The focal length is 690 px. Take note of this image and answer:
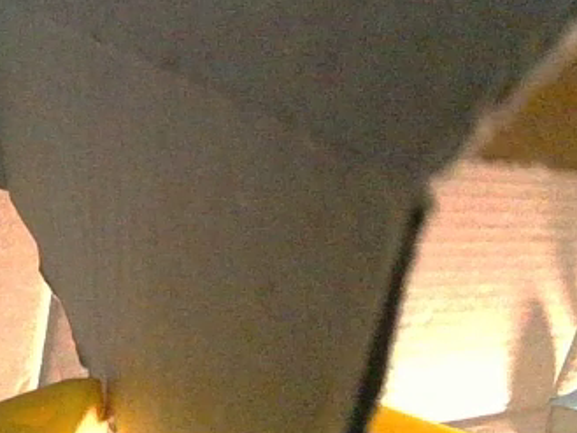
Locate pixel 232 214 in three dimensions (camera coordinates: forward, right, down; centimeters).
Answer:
(6.1, -0.5, 0.0)

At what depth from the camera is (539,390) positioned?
37.0 centimetres

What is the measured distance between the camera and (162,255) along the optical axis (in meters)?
0.075

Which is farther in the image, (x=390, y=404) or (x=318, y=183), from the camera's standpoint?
(x=390, y=404)

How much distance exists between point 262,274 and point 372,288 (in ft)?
0.044

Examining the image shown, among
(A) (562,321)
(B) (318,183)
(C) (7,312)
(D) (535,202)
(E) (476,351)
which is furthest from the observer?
(A) (562,321)

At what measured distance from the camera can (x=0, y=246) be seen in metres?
0.187

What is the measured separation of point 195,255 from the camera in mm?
68

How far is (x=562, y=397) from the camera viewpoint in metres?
0.385

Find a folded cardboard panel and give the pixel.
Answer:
(292, 11)

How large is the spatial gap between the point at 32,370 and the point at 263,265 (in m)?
0.177

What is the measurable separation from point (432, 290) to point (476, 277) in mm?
24

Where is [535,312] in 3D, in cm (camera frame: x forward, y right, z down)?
(34.0, 11.3, 4.4)

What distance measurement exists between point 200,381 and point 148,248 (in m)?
0.017

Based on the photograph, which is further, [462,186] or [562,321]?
[562,321]

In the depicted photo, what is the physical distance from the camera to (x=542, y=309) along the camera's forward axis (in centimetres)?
34.2

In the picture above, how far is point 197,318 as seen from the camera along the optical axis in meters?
0.069

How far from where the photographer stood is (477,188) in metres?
0.283
